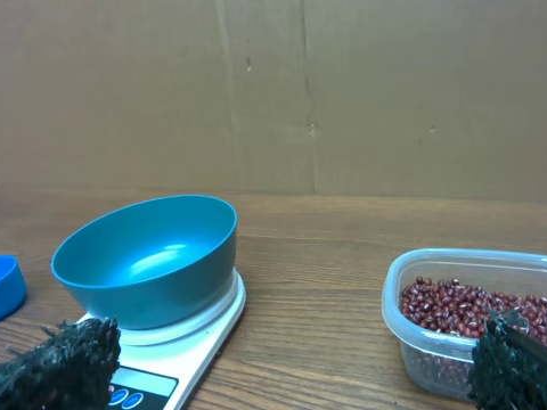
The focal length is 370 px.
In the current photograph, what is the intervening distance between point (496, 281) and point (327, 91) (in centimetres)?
38.4

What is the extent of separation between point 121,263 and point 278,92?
0.363 m

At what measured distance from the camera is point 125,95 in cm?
72.0

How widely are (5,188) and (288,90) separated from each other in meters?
0.735

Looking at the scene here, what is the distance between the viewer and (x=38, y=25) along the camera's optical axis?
2.379 feet

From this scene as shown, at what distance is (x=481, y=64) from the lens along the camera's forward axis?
49.1 cm

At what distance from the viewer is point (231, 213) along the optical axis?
14.96 inches

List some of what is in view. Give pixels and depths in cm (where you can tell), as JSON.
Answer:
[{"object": "blue bowl", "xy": [148, 256], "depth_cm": 42.9}, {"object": "clear plastic tub", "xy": [437, 370]}, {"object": "white scale", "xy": [173, 359], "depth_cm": 31.9}, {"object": "brown cardboard wall", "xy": [305, 92], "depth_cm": 59.6}]

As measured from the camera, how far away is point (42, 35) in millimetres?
731

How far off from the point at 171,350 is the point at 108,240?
0.485 ft

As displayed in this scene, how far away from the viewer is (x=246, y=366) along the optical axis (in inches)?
12.97

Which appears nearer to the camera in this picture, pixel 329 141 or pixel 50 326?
pixel 50 326

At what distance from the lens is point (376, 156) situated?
1.954 feet

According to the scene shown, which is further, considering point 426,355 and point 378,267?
point 378,267

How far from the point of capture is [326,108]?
594 millimetres

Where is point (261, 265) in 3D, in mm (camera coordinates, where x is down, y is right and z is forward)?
(77, -14, 472)

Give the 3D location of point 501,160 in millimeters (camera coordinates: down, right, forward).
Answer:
(-68, 344, 530)

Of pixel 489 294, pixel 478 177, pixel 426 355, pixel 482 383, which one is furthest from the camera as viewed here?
pixel 478 177
